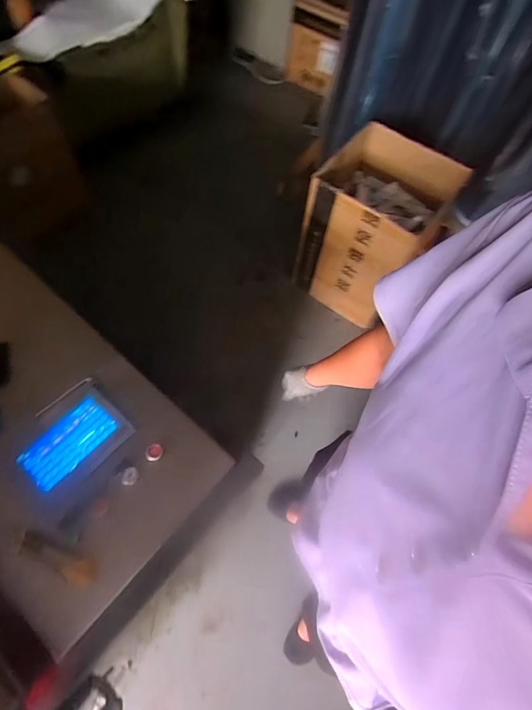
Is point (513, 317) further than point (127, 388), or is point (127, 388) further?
point (127, 388)

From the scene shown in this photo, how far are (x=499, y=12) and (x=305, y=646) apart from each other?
7.594 feet

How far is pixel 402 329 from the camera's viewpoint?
0.387 metres

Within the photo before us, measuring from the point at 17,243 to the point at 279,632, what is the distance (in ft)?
7.666

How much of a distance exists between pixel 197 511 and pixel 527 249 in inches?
53.79

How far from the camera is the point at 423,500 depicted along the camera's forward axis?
226 mm

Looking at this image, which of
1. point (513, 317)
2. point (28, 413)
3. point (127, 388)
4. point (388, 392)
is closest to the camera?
point (513, 317)

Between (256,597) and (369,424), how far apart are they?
4.062 ft

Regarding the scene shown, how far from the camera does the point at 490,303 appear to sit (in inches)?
8.98

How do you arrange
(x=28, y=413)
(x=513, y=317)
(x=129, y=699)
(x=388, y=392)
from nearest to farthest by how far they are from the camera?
(x=513, y=317) → (x=388, y=392) → (x=129, y=699) → (x=28, y=413)

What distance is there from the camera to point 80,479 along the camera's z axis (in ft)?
4.242

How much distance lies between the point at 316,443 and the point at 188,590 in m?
0.679

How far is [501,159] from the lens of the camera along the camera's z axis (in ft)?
5.484

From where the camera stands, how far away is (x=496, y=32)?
141.4 centimetres

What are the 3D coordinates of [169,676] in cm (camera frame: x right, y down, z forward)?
(-29.1, 96.9, 108.3)

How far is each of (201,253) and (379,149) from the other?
1.025m

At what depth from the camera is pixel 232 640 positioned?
1.162 m

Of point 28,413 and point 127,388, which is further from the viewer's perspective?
point 127,388

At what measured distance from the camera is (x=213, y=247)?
6.514ft

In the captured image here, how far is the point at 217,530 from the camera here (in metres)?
1.325

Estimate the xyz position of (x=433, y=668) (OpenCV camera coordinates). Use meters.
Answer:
(0.097, 0.182, 0.208)

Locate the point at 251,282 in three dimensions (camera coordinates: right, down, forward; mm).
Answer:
(-78, -390, 1930)
